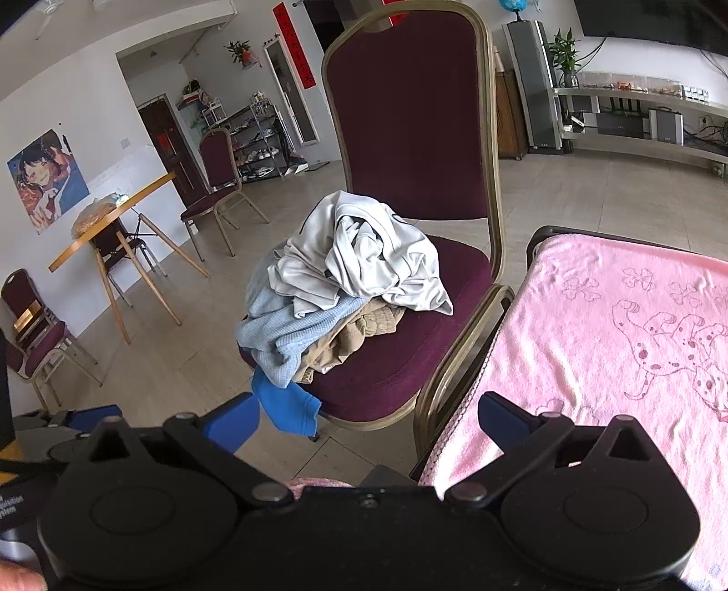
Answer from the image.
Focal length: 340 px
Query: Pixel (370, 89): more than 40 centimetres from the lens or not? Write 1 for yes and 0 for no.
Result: 1
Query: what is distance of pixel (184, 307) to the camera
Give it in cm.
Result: 190.7 centimetres
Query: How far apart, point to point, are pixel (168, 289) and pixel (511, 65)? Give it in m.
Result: 2.987 metres
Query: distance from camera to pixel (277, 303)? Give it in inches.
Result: 18.0 inches
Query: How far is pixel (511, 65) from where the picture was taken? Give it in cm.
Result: 171.8 centimetres
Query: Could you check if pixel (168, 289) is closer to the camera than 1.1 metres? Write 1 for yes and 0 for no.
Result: 0
